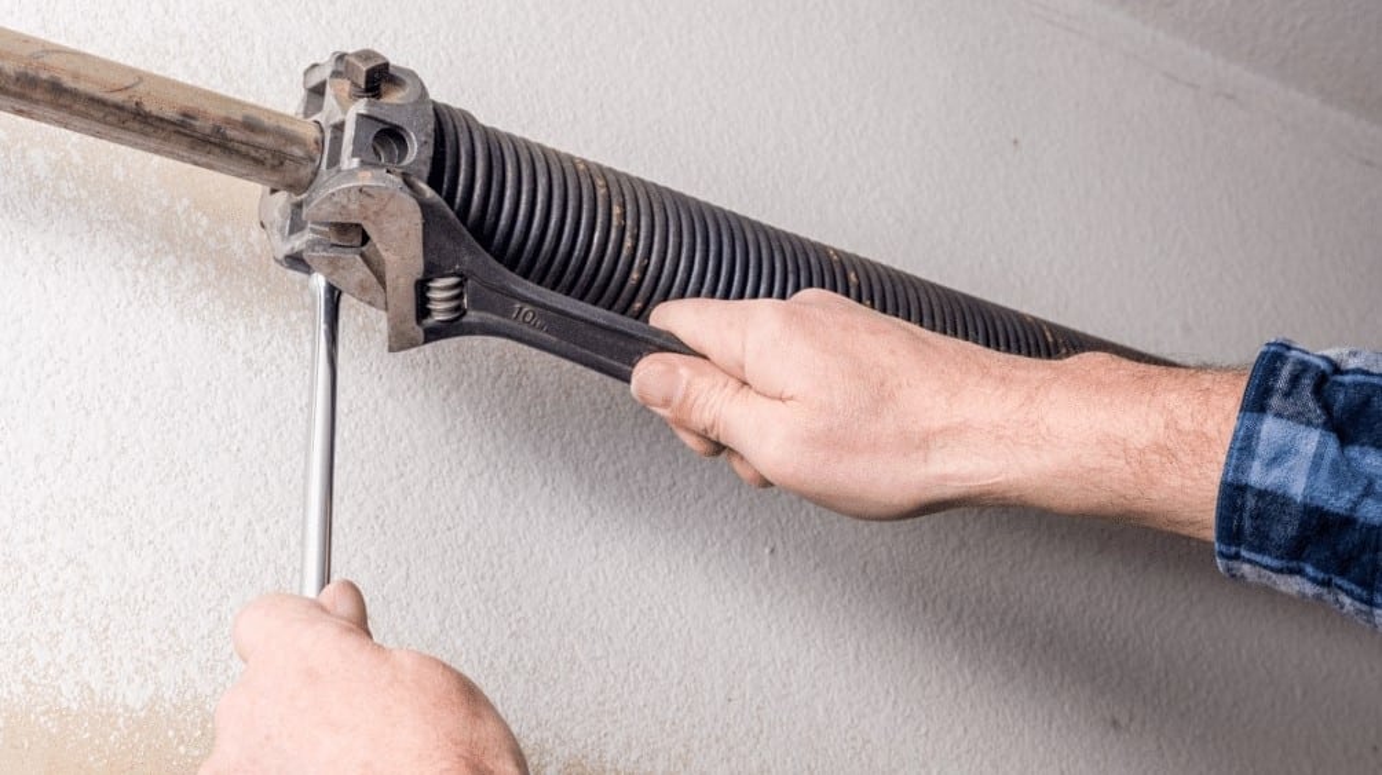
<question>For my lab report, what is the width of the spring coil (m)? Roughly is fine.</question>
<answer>The spring coil: about 0.06 metres.</answer>
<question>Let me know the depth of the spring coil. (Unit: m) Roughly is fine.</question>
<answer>The camera is 0.90 metres from the spring coil.</answer>
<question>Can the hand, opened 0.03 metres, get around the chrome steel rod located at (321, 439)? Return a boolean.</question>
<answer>true</answer>
